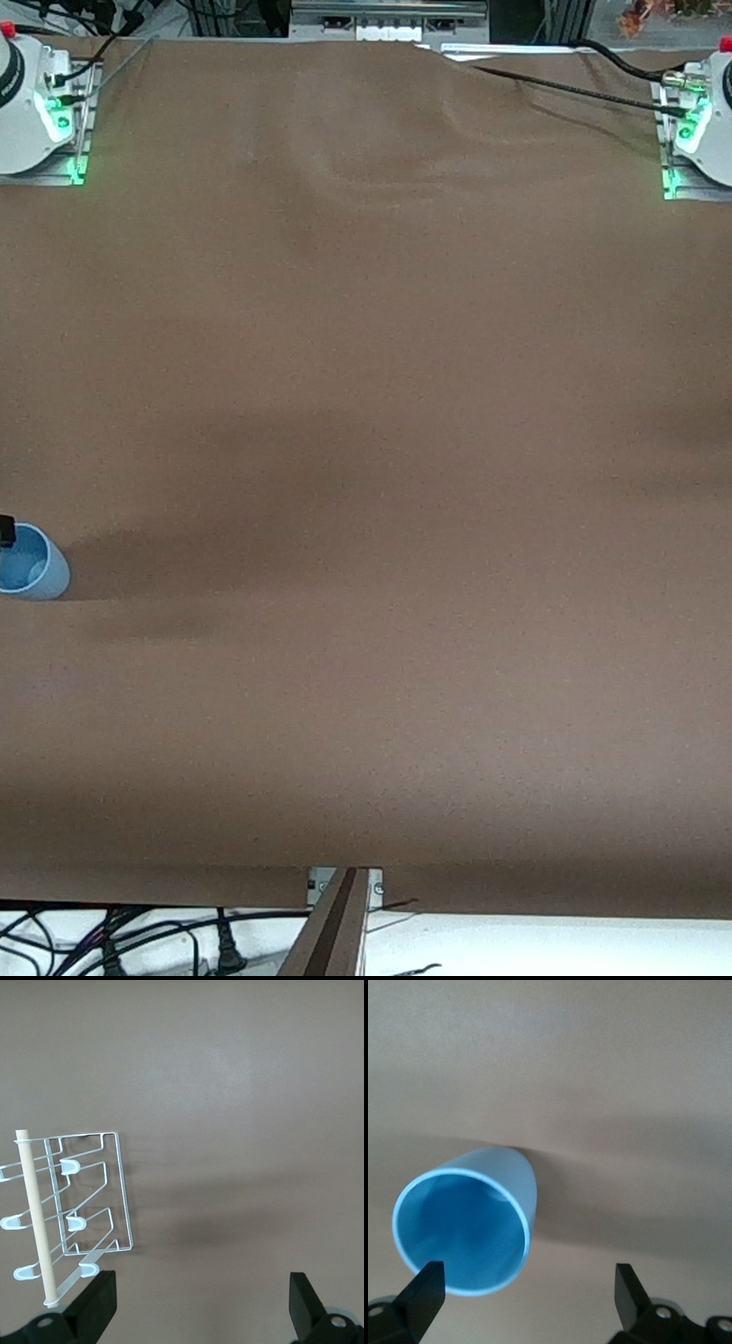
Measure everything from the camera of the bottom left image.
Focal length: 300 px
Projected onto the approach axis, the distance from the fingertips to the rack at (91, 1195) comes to thirty-eight centimetres.
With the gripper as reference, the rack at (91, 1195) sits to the left.
